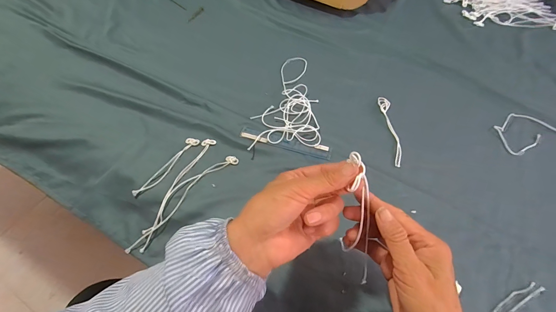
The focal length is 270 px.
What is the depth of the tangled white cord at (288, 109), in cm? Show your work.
Edge pixels: (287, 58), (287, 141)
True size ≈ 15.6 cm
Size in pixels = 141 − 58 = 83 px
Depth = focal length × true size / size in pixels = 270 × 15.6 / 83 = 50.7 cm
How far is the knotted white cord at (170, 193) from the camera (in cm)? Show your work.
Edge pixels: (125, 252), (230, 156)
True size ≈ 20.7 cm
Size in pixels = √((230 − 125)² + (252 − 156)²) = 142 px
Depth = focal length × true size / size in pixels = 270 × 20.7 / 142 = 39.4 cm
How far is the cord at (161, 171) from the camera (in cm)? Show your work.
Edge pixels: (134, 197), (196, 139)
True size ≈ 13.0 cm
Size in pixels = √((196 − 134)² + (197 − 139)²) = 85 px
Depth = focal length × true size / size in pixels = 270 × 13.0 / 85 = 41.3 cm
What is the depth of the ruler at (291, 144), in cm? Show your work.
Edge pixels: (240, 132), (330, 154)
True size ≈ 15.9 cm
Size in pixels = √((330 − 240)² + (154 − 132)²) = 93 px
Depth = focal length × true size / size in pixels = 270 × 15.9 / 93 = 46.2 cm
